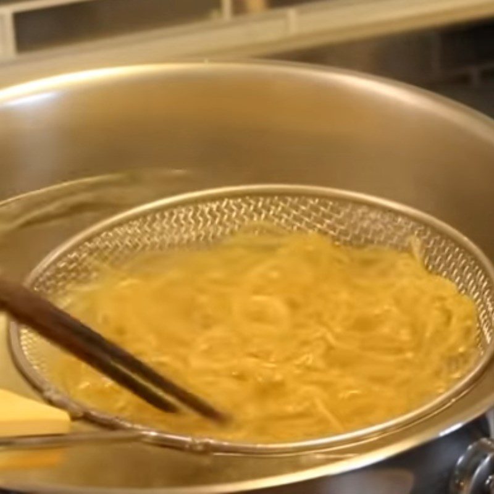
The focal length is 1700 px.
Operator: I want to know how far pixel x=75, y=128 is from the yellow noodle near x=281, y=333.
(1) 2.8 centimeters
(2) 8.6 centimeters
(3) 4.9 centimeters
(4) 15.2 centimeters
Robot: 4
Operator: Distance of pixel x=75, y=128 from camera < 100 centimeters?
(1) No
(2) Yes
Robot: 2
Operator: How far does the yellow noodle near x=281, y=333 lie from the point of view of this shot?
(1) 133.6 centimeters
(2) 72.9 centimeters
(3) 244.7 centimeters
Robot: 2
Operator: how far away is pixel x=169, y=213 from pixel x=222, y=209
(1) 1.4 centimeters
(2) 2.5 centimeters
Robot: 2
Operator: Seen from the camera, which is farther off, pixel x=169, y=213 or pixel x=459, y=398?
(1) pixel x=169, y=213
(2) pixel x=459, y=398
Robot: 1
